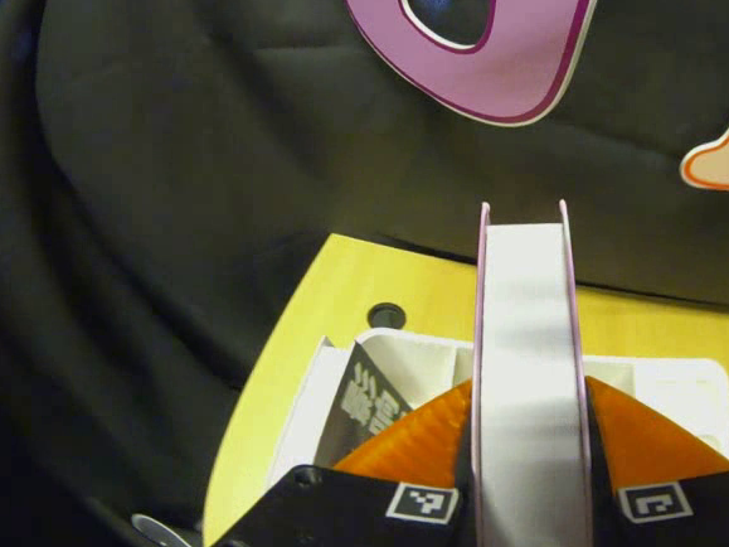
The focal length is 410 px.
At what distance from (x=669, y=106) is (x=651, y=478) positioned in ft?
1.055

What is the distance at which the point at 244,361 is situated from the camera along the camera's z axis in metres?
0.753

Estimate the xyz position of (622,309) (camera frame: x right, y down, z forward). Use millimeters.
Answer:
(379, 74, 515)

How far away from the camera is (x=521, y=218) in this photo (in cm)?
43.3

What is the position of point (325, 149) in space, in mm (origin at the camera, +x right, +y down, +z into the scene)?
(-53, -156, 450)

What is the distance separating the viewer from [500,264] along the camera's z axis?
0.149m

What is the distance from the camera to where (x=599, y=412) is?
104 mm

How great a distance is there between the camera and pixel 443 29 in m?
0.261

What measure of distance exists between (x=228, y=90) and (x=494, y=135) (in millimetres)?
298

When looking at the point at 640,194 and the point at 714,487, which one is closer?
the point at 714,487

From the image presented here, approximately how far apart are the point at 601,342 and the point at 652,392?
0.226m

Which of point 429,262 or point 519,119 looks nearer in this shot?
point 519,119

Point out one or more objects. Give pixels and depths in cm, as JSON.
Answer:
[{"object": "white bookshelf", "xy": [667, 380], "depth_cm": 27.8}, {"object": "dark-covered book", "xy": [365, 405], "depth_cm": 28.5}]

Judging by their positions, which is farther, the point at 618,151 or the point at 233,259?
the point at 233,259

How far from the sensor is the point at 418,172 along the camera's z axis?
1.431 feet

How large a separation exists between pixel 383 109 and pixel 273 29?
15.1cm

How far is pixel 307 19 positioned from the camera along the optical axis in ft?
1.011

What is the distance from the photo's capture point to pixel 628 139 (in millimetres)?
275
